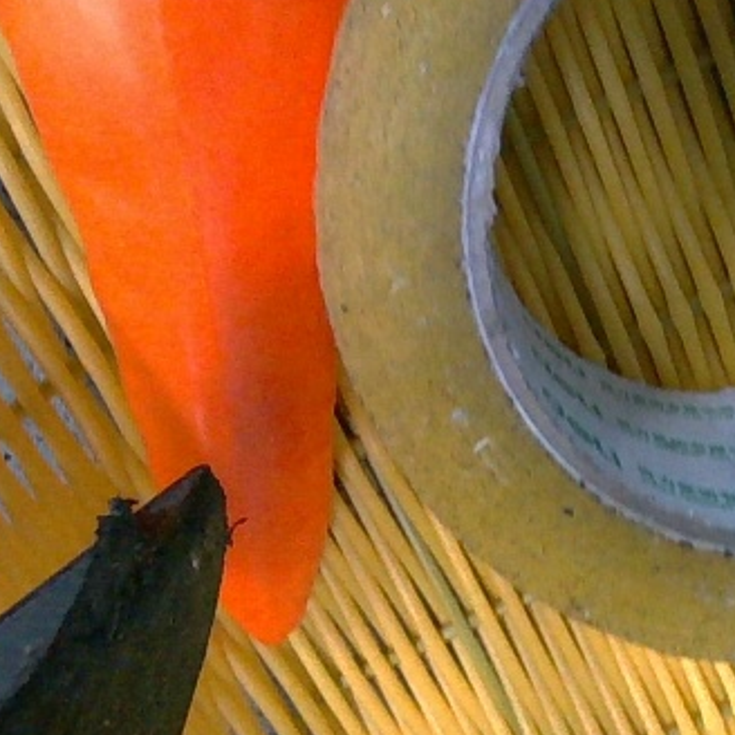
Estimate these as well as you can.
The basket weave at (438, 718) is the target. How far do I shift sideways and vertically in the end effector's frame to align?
It's 2.2 cm to the left and 7.9 cm down in the gripper's frame.
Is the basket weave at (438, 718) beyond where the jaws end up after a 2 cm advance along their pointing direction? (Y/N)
Y.
